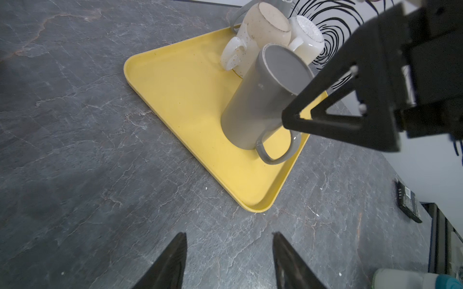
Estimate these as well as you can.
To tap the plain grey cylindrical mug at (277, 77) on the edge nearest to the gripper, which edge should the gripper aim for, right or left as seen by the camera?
left
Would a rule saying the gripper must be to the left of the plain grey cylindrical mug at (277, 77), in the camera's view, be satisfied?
yes
